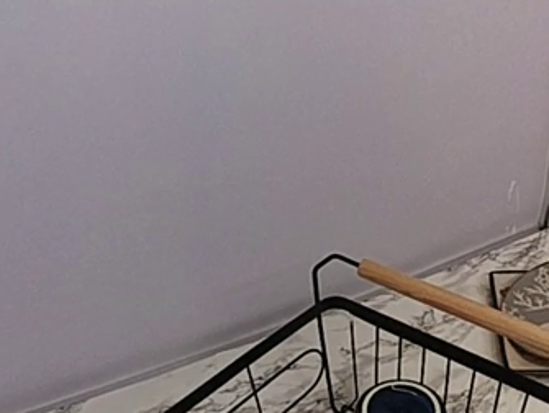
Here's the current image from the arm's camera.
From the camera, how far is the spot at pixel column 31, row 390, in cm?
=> 63 cm
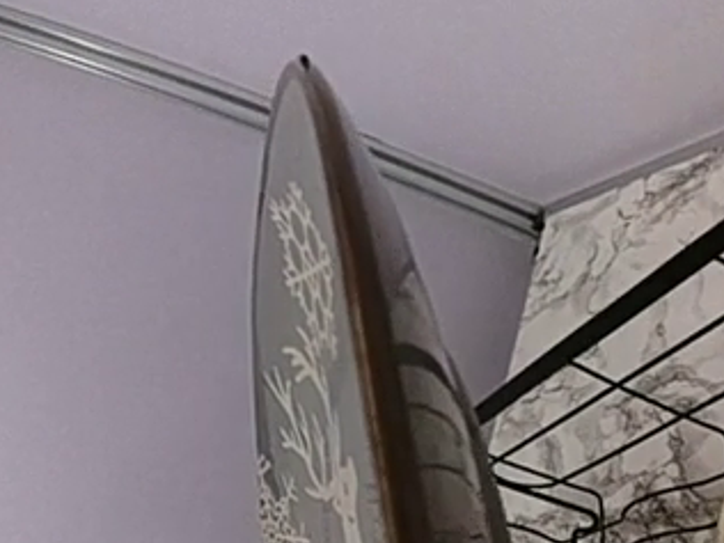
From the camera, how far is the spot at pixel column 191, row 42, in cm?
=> 75 cm
